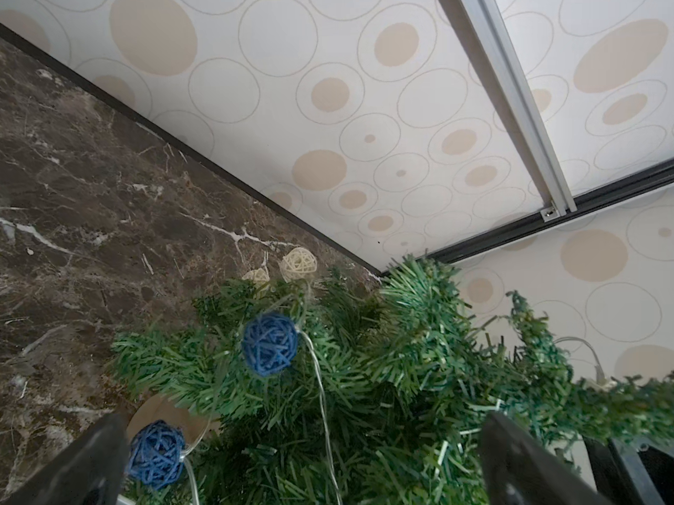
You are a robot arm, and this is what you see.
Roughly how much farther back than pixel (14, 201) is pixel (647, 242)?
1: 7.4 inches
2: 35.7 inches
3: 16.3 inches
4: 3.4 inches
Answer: 3: 16.3 inches
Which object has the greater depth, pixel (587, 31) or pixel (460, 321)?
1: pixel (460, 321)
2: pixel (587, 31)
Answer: 2: pixel (587, 31)
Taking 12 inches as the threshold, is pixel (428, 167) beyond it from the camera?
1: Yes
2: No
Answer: 1: Yes
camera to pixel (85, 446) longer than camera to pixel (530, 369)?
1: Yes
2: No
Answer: 2: No
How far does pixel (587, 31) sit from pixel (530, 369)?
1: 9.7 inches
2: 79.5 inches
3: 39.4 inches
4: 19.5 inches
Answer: 4: 19.5 inches
